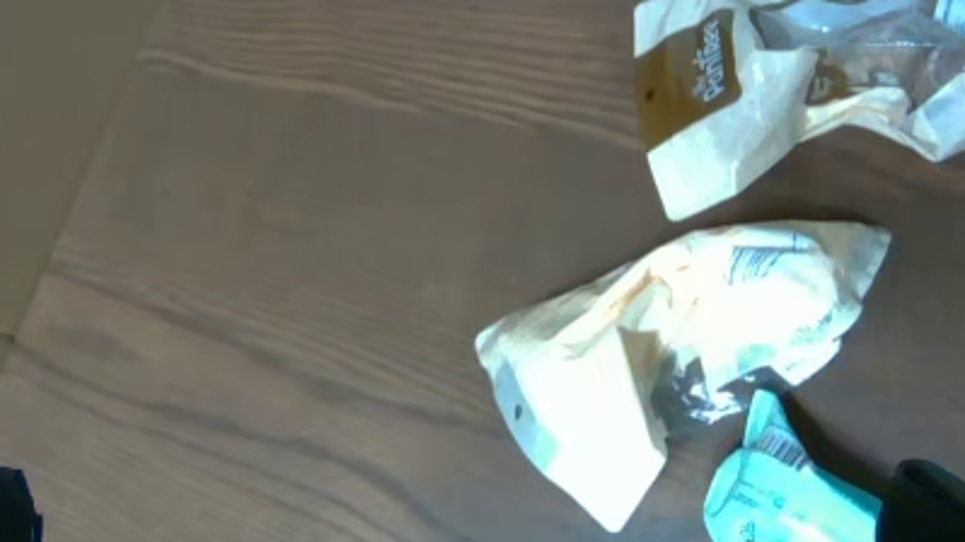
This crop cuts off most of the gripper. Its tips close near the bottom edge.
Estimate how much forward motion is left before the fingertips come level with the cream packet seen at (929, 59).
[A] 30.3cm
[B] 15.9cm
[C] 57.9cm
[A] 30.3cm

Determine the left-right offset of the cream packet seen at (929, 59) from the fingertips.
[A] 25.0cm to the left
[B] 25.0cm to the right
[B] 25.0cm to the right

